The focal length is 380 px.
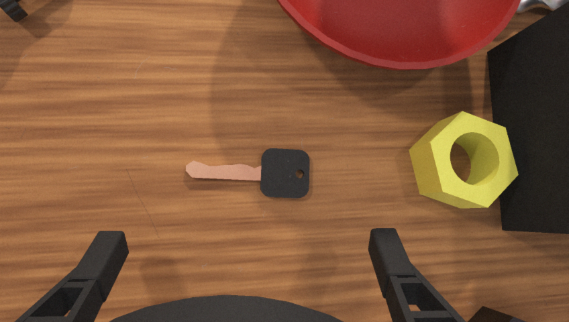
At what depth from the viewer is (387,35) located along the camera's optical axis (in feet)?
0.63

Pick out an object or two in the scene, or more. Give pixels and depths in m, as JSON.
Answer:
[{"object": "nut", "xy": [482, 155], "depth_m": 0.184}, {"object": "key", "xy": [268, 174], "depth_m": 0.174}]

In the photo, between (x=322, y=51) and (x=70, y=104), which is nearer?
(x=70, y=104)

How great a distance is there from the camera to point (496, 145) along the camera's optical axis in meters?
0.17

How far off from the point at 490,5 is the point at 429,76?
4.1 cm

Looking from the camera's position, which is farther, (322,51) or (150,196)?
(322,51)

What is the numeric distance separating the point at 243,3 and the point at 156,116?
0.228 ft

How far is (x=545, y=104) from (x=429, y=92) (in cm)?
5.0

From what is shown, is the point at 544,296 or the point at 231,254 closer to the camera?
the point at 231,254

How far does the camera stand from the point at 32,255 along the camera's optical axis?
157 mm

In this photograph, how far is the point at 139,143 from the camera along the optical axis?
170 millimetres

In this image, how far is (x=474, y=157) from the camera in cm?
19.1

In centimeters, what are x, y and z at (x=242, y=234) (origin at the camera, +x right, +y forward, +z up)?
(-1.9, 17.1, -3.3)

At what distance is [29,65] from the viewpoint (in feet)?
0.55

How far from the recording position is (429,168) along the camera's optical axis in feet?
0.57

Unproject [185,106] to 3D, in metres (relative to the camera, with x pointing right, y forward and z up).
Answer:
(-0.045, 0.175, 0.025)

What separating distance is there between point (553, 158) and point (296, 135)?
11.0cm

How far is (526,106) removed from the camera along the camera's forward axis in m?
0.18
